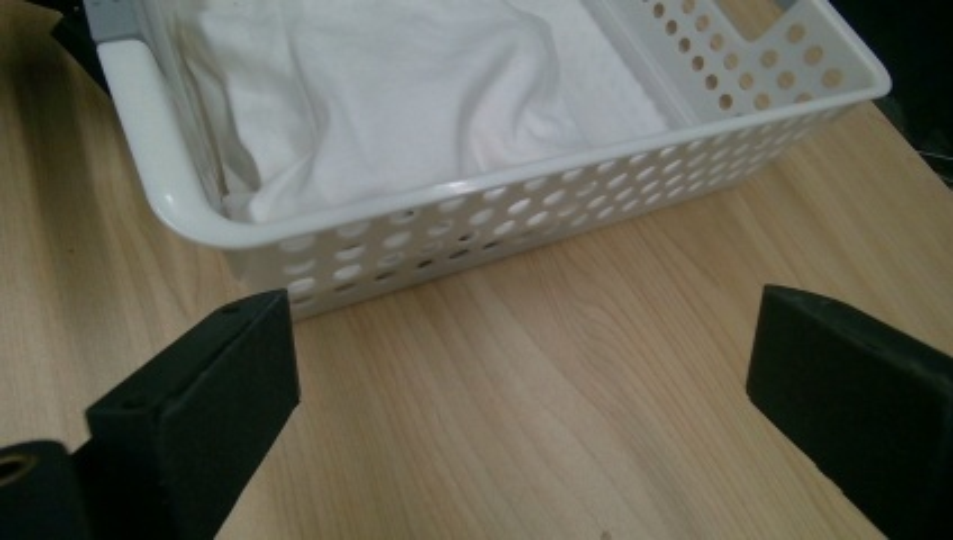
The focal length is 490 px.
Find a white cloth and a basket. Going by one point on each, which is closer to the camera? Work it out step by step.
White cloth: at (376, 95), depth ≈ 17.6 cm
Basket: at (745, 93), depth ≈ 27.4 cm
Comparison: 17.6 < 27.4
Closer to the camera: white cloth
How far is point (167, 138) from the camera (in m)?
0.114
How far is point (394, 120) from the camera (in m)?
0.173
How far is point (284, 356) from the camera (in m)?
0.083
